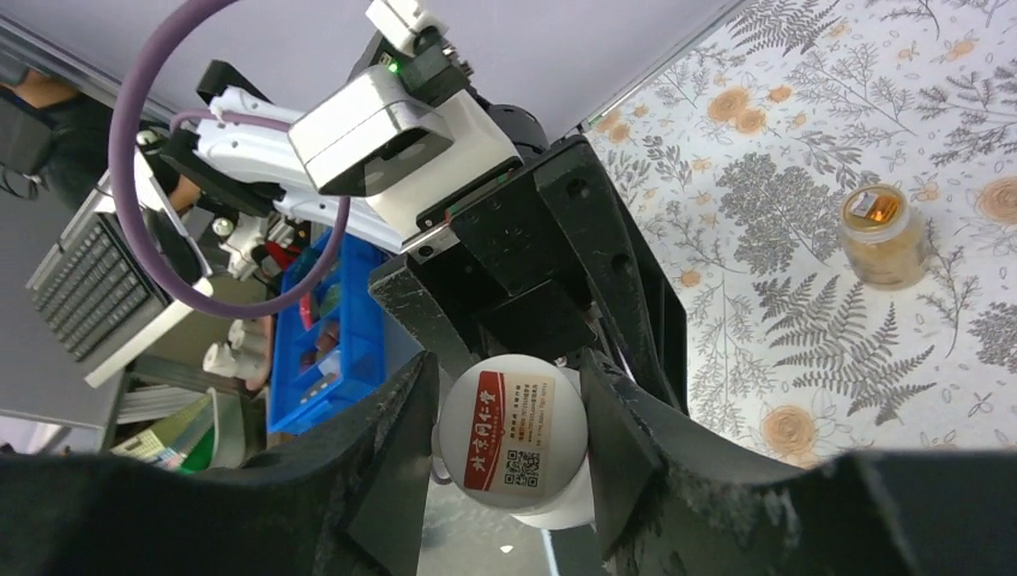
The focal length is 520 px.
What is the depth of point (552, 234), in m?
0.207
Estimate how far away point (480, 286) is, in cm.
22.7
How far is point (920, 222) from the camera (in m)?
0.358
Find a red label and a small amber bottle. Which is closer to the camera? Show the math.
Red label: at (488, 408), depth ≈ 12.5 cm
Small amber bottle: at (884, 240), depth ≈ 35.4 cm
Comparison: 12.5 < 35.4
Answer: red label
